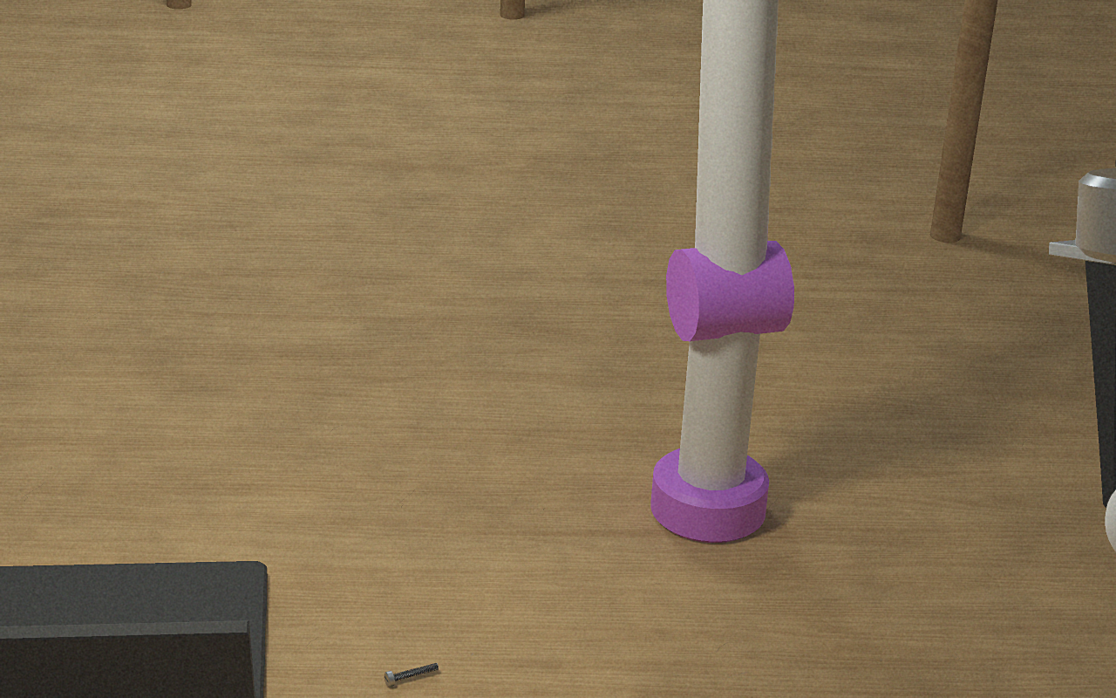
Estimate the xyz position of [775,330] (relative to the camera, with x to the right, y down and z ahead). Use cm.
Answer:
(14.6, -1.3, 137.8)

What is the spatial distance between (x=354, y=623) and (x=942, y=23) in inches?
52.81

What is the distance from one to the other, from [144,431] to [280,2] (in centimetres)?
95.5

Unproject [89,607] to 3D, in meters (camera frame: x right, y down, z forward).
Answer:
(-0.300, 0.165, 1.313)

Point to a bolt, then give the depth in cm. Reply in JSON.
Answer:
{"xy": [408, 674], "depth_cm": 127.8}

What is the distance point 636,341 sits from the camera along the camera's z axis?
1.69 meters

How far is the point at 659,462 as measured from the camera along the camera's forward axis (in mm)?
1457

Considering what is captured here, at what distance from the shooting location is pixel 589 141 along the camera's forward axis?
2.05m

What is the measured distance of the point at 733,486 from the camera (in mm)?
1431

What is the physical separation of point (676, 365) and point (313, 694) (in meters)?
0.50

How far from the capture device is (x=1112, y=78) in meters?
2.27

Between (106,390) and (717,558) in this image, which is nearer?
(717,558)

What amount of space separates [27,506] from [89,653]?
16.88 inches

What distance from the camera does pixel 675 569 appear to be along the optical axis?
4.598 feet

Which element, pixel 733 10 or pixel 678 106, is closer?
pixel 733 10

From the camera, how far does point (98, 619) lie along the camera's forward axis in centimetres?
130.2

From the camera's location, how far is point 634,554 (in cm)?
141.5
